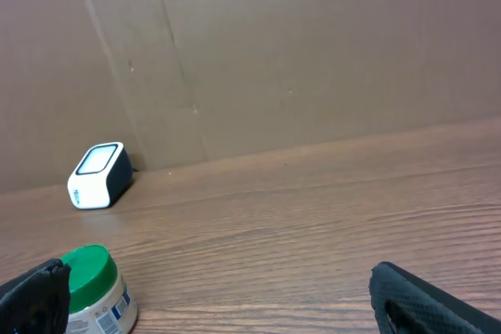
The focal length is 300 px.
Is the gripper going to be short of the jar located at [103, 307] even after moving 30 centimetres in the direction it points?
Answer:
No
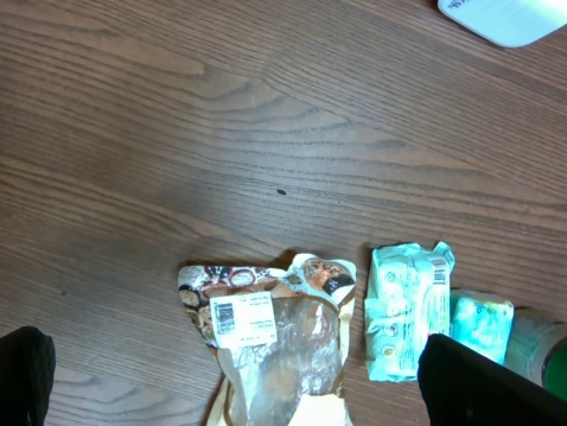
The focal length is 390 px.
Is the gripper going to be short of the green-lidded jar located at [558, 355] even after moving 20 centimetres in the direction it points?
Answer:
No
